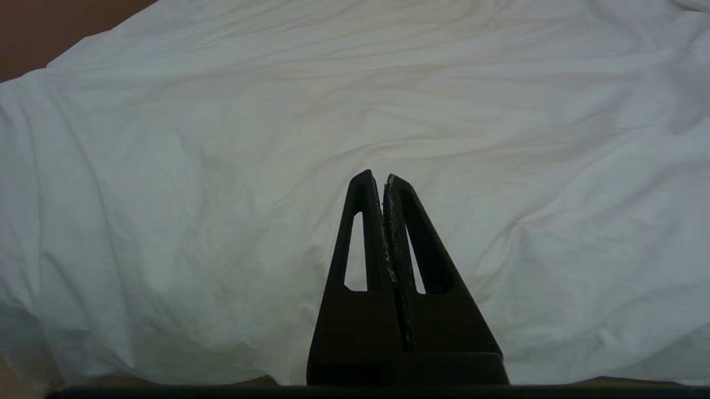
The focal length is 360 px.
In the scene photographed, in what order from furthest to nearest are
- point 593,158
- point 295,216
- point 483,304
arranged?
point 593,158
point 295,216
point 483,304

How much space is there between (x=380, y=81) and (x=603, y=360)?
1.510 ft

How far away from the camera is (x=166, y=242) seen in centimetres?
40.6

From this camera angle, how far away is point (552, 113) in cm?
50.6

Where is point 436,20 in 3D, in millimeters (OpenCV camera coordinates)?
(179, -397, 785)

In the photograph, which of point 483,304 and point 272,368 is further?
point 272,368

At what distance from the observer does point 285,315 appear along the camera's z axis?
39.5 centimetres

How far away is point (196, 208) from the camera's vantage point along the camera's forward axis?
1.358ft

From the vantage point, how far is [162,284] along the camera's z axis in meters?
0.40

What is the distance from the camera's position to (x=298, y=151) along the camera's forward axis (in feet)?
1.46

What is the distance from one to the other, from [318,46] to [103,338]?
56.9cm

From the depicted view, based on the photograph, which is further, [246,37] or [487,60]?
[246,37]

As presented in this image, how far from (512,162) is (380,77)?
0.26 meters

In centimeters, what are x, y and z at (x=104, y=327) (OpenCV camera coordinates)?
(-31.0, 15.8, 43.8)

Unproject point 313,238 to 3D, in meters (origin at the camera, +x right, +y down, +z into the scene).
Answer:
(-0.045, 0.041, 0.388)

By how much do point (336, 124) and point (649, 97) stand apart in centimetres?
46.7

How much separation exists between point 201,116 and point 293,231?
0.22m

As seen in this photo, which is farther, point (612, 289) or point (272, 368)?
point (272, 368)

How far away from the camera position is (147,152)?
0.45m

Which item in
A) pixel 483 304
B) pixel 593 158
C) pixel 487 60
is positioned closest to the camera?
pixel 483 304

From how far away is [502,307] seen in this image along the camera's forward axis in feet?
1.21

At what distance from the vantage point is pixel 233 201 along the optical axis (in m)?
0.41

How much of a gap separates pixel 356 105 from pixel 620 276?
0.38 meters
